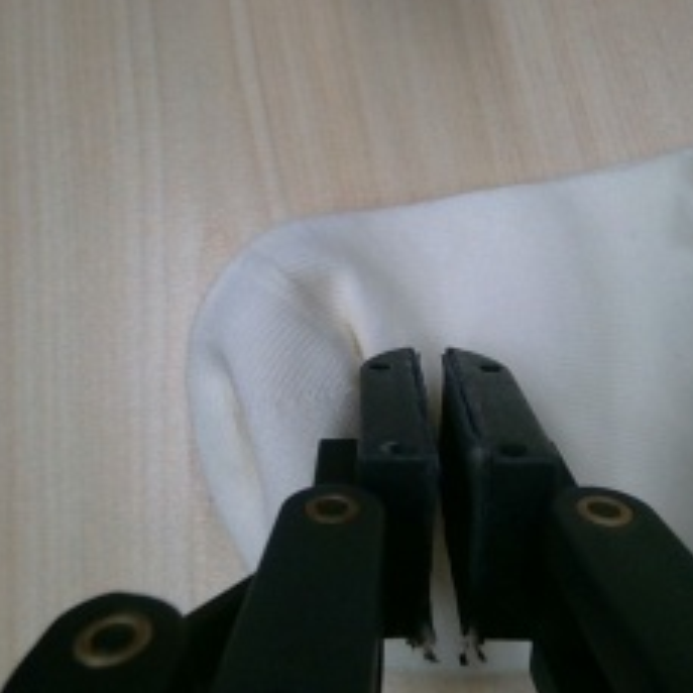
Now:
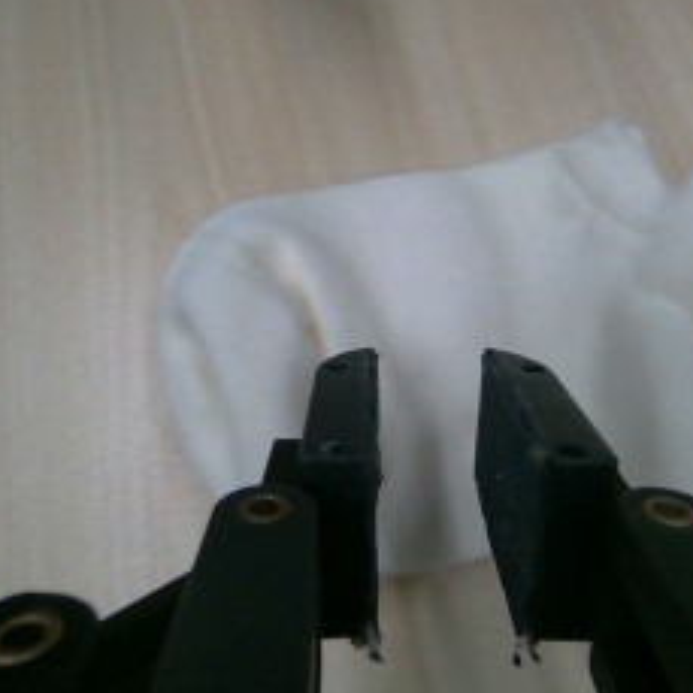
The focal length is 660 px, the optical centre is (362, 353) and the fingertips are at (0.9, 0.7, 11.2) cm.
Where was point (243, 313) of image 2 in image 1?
[287, 356]
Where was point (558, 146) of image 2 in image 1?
[688, 155]
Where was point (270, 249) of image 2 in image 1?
[325, 285]
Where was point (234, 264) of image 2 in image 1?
[281, 299]
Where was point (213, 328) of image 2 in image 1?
[250, 369]
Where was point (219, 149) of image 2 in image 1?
[276, 153]
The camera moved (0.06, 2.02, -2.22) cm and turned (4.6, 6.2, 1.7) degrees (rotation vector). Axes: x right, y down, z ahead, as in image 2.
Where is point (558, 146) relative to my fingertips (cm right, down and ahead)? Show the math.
Same point in image 1: (688, 155)
Lens distortion: small
Corrected for the turn = (688, 155) rotated by (-4.6, -6.2, -1.7) degrees = (593, 211)
Parallax in y = 211 - 146 = 65 px
Pixels from centre = 211 - 353 = -142 px
Depth = (focal length * move down - pixels from centre * move ahead) / parallax = (660 * 2.02 - (-142) * (-2.22)) / 65 = (1333.2 - 315.24) / 65 = 1017.96 / 65 = 15.7 cm
Right of the camera = (x - centre x) * depth / focal length = (558 - 362) * 15.7 / 660 = 4.7 cm
Down from the camera = (y - centre y) * depth / focal length = (146 - 353) * 15.7 / 660 = -4.9 cm
From the fingertips = (right, down, depth) - fingertips = (4.7, -4.9, 15.7) - (0.9, 0.7, 11.2) = (3.8, -5.6, 4.5) cm
Between the fingers? no
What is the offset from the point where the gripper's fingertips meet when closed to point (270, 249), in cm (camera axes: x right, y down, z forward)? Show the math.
Same point in image 1: (325, 285)
Lens distortion: small
Corrected for the turn = (325, 285) rotated by (-4.6, -6.2, -1.7) degrees = (252, 340)
Parallax in y = 340 - 249 = 91 px
Pixels from centre = 340 - 353 = -13 px
Depth = (focal length * move down - pixels from centre * move ahead) / parallax = (660 * 2.02 - (-13) * (-2.22)) / 91 = (1333.2 - 28.86) / 91 = 1304.34 / 91 = 14.3 cm
Right of the camera = (x - centre x) * depth / focal length = (270 - 362) * 14.3 / 660 = -2.0 cm
Down from the camera = (y - centre y) * depth / focal length = (249 - 353) * 14.3 / 660 = -2.3 cm
From the fingertips = (right, down, depth) - fingertips = (-2.0, -2.3, 14.3) - (0.9, 0.7, 11.2) = (-2.9, -3.0, 3.1) cm
Between the fingers? no
